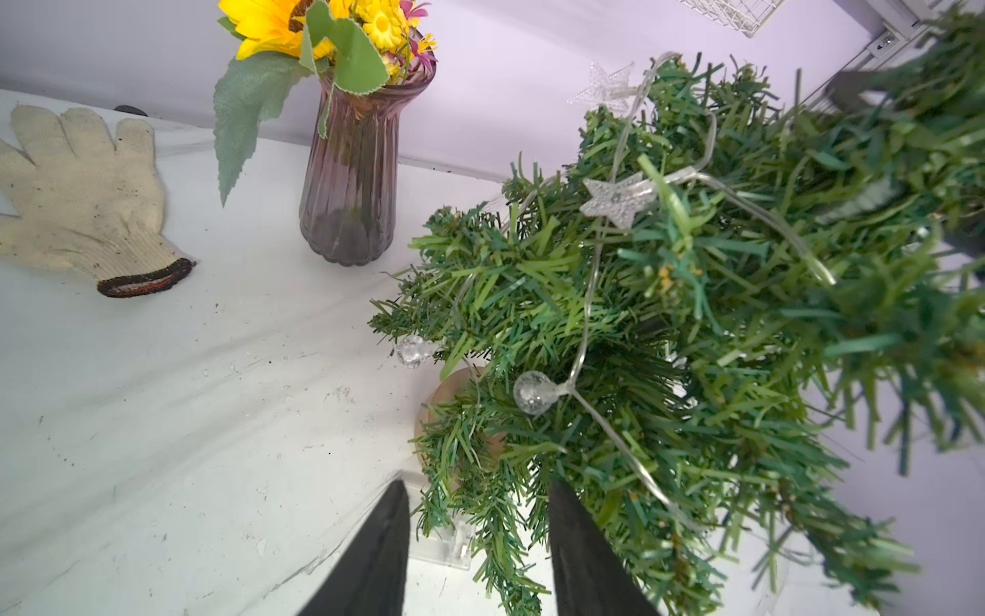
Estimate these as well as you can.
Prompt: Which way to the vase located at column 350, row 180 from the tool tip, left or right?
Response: left

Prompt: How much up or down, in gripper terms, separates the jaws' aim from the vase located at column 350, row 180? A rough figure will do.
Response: up by 39 mm

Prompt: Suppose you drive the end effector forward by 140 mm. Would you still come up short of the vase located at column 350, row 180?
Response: yes

